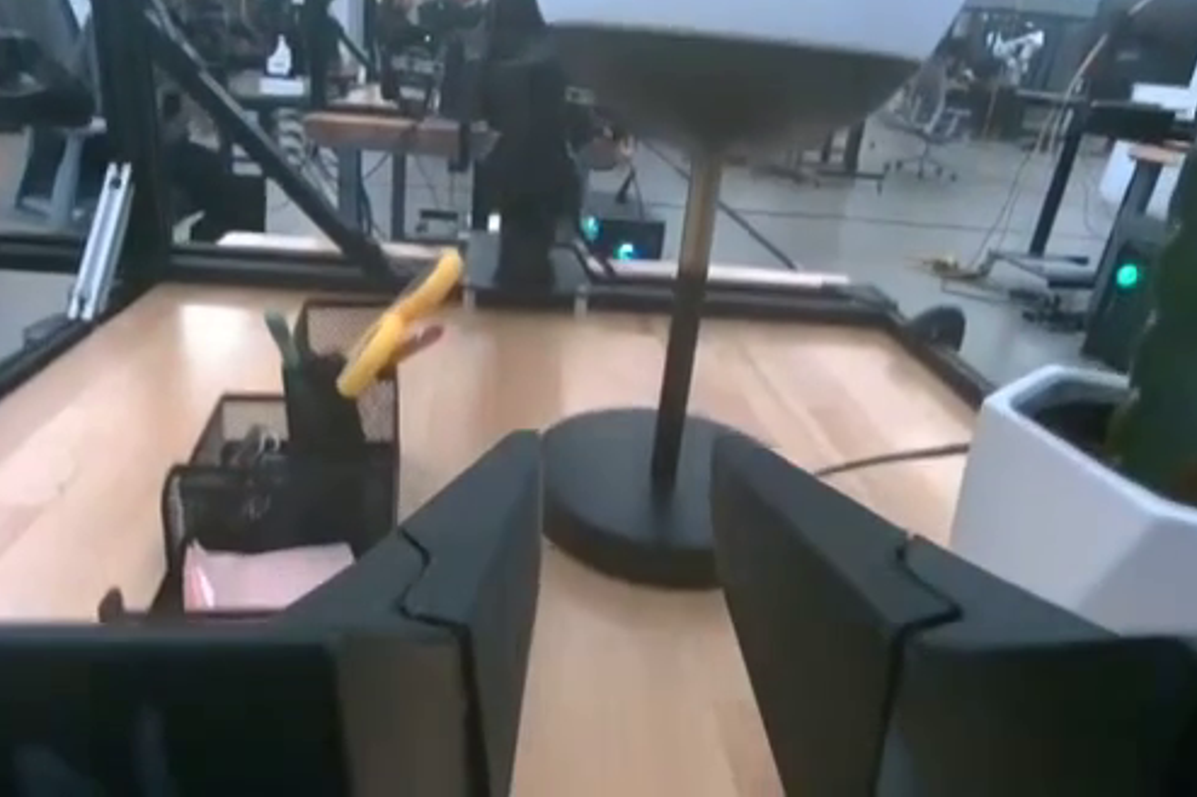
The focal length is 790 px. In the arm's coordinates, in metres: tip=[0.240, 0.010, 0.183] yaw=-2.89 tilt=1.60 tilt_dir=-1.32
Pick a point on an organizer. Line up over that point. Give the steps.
Organizer: at (277, 519)
Spot straight below the gripper: below the image
Gap right in the image ≈ -0.126 m
Gap up in the image ≈ 0.217 m
Image right, in the arm's axes = (cos(yaw), sin(yaw)) = (cos(-2.89), sin(-2.89)) = (-0.969, -0.249)
Image up, in the arm's axes = (-sin(yaw), cos(yaw)) = (0.249, -0.969)
Move = gap right × image right + gap up × image up = -0.126 × (-0.969, -0.249) + 0.217 × (0.249, -0.969) = (0.176, -0.179) m
New position = tip + move = (0.240, 0.010) + (0.176, -0.179) = (0.416, -0.169) m
Length of the move = √(0.176² + (-0.179)²) = 0.251 m
Lined up to begin with (within 0.02 m)? 0.251 ≥ 0.02, so no
